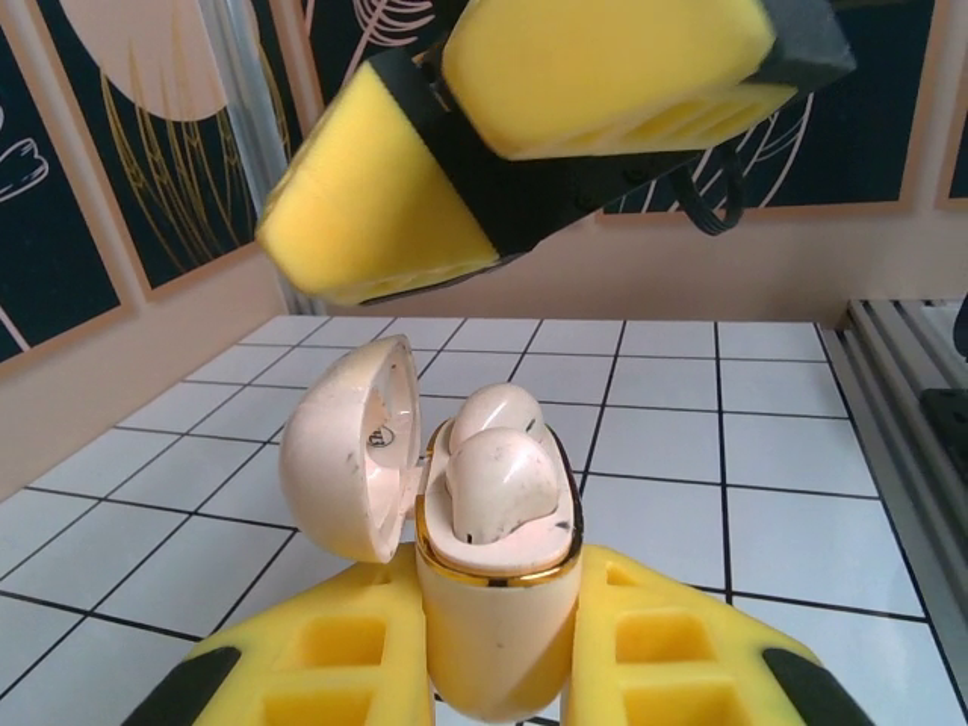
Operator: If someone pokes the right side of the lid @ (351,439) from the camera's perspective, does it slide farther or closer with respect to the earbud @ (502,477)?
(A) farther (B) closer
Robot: A
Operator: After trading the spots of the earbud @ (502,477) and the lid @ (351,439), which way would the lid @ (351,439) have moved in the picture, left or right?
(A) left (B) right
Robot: B
